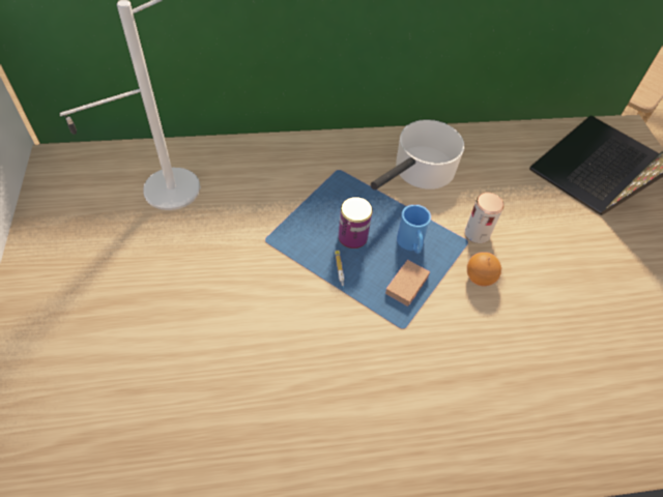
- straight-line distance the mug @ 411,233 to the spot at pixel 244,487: 0.66m.
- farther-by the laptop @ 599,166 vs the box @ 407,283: 0.28m.
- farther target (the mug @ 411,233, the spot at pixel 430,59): The spot at pixel 430,59.
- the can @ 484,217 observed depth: 1.30m.
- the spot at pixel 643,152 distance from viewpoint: 1.60m.
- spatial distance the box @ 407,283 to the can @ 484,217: 0.24m.
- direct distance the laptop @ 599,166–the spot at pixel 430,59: 0.56m.
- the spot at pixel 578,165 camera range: 1.55m.
